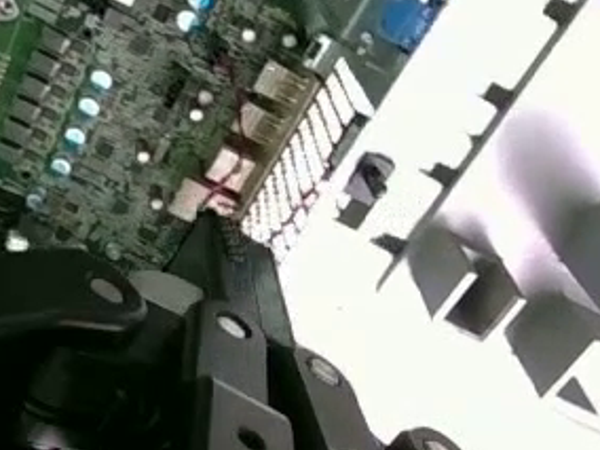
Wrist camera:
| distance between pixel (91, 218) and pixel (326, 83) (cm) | 12.1 |
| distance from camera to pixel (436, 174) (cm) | 39.6 |
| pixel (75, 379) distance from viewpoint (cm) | 10.6 |
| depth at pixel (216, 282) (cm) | 14.3 |
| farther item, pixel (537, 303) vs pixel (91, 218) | pixel (537, 303) |
